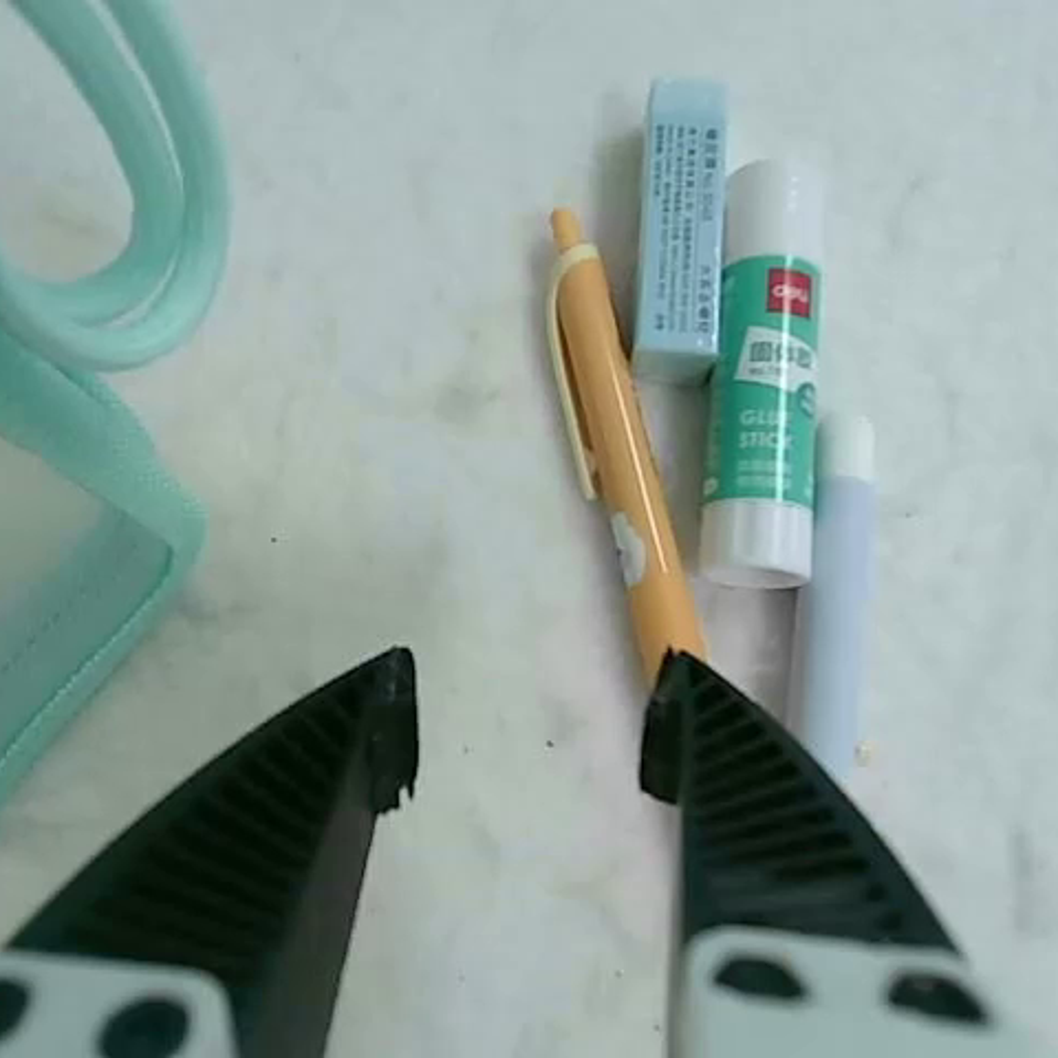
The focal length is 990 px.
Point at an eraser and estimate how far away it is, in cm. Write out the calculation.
Pixel: (682, 223)
Edge pixels: (674, 382), (686, 80)
Size in pixels = √((686 - 674)² + (382 - 80)²) = 302 px
True size ≈ 6.0 cm
Distance = focal length · true size / size in pixels = 990 · 6.0 / 302 = 19.7 cm
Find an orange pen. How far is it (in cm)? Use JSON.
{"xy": [622, 497], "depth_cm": 18.6}
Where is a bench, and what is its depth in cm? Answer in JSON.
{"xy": [402, 285], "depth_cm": 20.3}
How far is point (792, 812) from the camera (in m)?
0.101
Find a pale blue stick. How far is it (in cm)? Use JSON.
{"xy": [834, 596], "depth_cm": 18.0}
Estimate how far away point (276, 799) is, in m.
0.102
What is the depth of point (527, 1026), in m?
0.173
